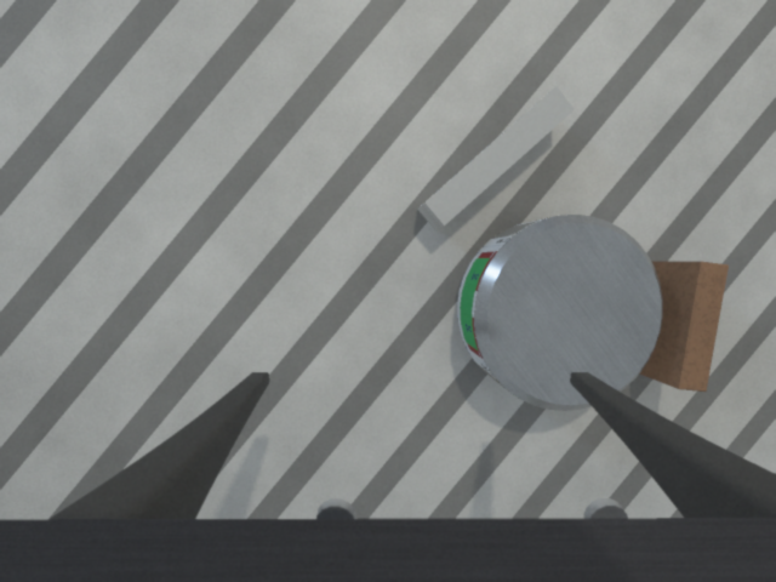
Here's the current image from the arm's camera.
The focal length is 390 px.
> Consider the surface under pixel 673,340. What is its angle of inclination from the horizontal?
90 deg
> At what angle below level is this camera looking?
83 deg
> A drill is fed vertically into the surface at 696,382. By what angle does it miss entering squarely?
1 deg
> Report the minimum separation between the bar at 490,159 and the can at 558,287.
2 cm
